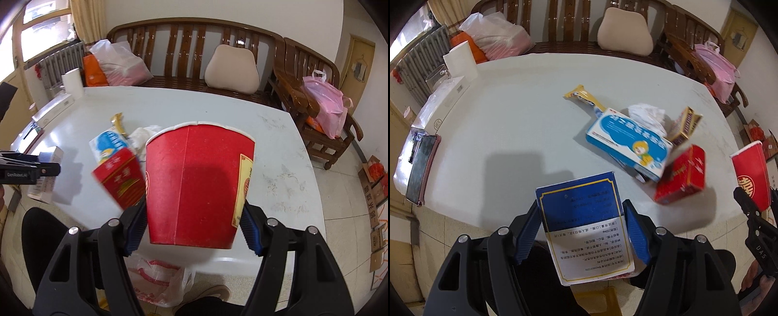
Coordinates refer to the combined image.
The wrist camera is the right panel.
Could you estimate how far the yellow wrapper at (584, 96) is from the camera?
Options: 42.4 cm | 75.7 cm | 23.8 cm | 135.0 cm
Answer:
23.8 cm
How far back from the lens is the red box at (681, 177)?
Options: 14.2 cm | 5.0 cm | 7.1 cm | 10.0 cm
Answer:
14.2 cm
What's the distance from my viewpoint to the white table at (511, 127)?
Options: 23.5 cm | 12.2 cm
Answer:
23.5 cm
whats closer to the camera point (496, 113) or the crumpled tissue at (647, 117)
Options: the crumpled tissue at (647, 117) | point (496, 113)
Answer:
the crumpled tissue at (647, 117)
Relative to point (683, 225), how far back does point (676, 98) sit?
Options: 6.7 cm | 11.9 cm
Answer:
11.9 cm
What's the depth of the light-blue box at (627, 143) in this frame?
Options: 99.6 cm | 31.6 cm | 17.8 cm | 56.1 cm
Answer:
17.8 cm
